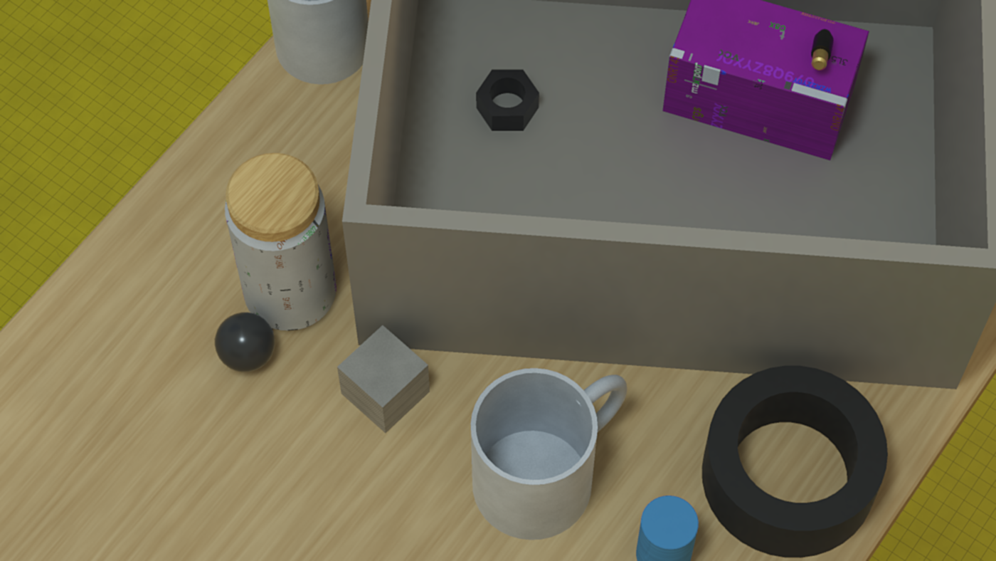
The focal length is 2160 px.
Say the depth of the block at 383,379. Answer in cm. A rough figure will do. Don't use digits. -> one hundred thirty-nine centimetres
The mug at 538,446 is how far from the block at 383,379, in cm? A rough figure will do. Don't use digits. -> eleven centimetres
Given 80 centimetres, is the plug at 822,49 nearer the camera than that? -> no
